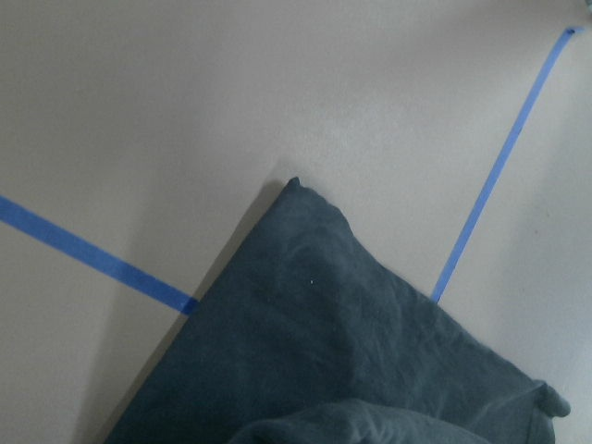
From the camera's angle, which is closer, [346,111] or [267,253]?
[267,253]

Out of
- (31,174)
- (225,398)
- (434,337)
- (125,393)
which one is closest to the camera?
(31,174)

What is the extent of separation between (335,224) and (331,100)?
7.7cm

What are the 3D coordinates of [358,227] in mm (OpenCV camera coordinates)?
(41, 2, 284)

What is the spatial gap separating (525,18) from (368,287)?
0.831ft

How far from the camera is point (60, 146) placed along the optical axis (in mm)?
206

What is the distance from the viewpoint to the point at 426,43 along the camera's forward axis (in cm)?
29.8

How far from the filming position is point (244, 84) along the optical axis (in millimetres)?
243

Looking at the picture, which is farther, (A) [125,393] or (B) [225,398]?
(B) [225,398]

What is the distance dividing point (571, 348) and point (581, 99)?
0.750 ft

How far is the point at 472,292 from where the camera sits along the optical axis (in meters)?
0.339

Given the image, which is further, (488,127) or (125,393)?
(488,127)

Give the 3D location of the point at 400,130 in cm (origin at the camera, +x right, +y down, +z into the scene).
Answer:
(7.1, -6.4, 29.3)

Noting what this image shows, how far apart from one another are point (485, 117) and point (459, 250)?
0.103m

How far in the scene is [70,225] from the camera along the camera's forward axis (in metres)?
0.210

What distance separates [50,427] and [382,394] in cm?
20.3

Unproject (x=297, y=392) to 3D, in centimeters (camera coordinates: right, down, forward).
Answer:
(0.1, 10.6, 27.1)

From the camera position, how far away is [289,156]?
0.258 m

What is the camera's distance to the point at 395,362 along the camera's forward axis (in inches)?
11.88

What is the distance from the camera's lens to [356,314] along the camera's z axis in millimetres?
282

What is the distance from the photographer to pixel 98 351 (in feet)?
0.723

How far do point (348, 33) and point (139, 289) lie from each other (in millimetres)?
197

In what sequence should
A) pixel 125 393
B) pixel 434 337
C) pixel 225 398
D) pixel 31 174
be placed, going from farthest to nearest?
pixel 434 337 > pixel 225 398 > pixel 125 393 > pixel 31 174
